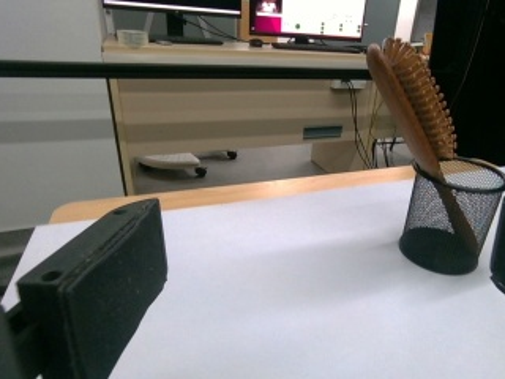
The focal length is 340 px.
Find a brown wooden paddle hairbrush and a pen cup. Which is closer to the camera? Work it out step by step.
Brown wooden paddle hairbrush: at (403, 78), depth ≈ 28.0 cm
Pen cup: at (453, 204), depth ≈ 31.0 cm
Compare the depths: 28.0 < 31.0
Closer to the camera: brown wooden paddle hairbrush
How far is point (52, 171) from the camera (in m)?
1.25
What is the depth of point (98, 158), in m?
1.29
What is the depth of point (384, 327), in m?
0.27
